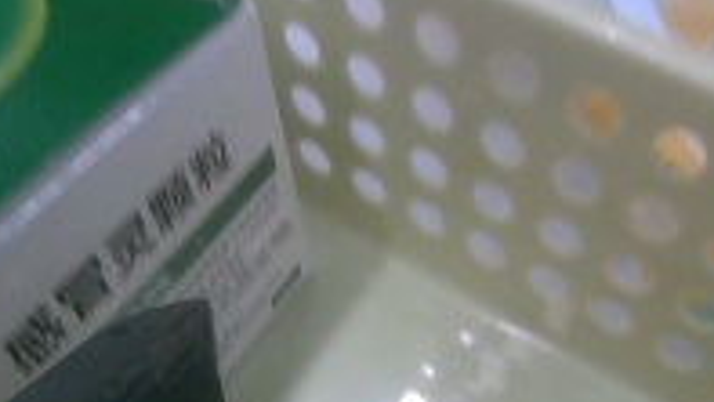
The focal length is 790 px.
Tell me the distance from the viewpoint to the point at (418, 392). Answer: 16.6 centimeters.
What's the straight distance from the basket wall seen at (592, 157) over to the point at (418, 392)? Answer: 6.7 centimeters.
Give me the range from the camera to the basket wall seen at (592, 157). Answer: 12.8 centimeters.
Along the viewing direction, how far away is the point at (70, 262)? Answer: 11.6 centimeters.
